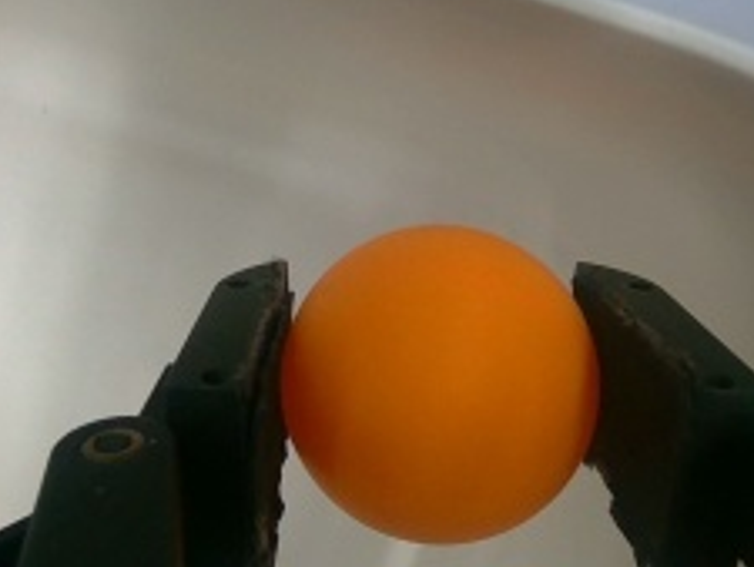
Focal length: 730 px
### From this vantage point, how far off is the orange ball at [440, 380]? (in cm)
7.9

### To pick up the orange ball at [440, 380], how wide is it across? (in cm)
3.8

